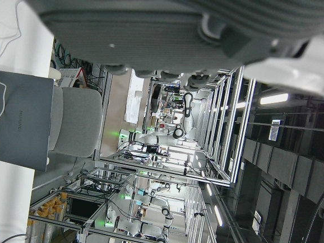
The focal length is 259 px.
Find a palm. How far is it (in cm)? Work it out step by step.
Position in the image: (178, 28)
Endpoints: (55, 36), (314, 36)
Size in the image = 314 − 55 = 259 px
Real size ≈ 9.1 cm
Depth = focal length × real size ÷ size in the image = 259 × 9.1 ÷ 259 = 9.1 cm
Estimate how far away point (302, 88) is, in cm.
11.7
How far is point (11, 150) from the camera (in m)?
0.891
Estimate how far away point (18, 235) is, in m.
1.062
